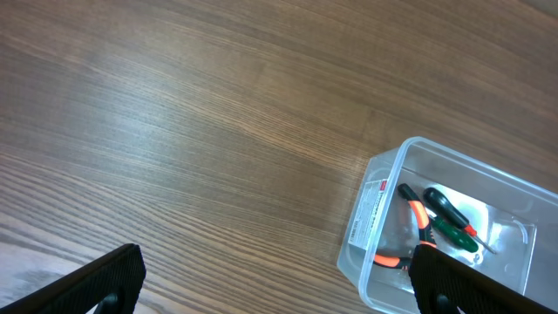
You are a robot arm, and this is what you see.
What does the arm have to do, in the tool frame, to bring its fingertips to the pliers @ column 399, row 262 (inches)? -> 6.2in right, 8.4in down, 7.9in forward
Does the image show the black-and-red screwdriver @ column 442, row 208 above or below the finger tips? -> above
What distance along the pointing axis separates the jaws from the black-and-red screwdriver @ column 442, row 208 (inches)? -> 9.6in
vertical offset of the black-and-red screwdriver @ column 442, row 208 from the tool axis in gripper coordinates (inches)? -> 6.2in down
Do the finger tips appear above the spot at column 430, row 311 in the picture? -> yes
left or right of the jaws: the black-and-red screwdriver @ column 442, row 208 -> right
